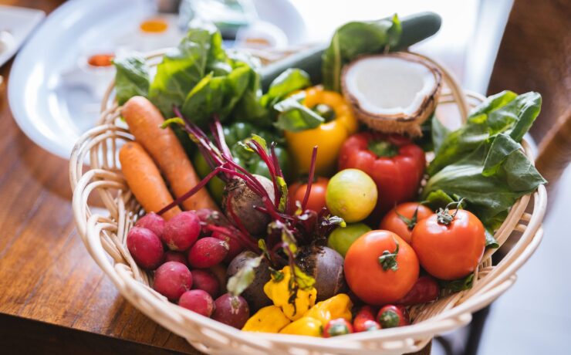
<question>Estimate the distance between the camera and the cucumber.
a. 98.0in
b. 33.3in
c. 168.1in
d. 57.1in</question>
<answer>b.</answer>
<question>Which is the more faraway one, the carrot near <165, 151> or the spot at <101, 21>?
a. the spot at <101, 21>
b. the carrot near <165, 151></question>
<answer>a.</answer>
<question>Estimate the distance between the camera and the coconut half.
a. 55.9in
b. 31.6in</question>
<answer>b.</answer>
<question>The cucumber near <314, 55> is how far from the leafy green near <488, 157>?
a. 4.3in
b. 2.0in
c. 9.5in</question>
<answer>c.</answer>
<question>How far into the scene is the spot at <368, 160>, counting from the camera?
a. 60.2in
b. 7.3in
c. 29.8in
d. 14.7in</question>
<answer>c.</answer>
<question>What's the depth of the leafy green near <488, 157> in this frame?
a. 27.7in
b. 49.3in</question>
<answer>a.</answer>
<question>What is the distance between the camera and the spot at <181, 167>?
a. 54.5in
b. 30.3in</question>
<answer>b.</answer>
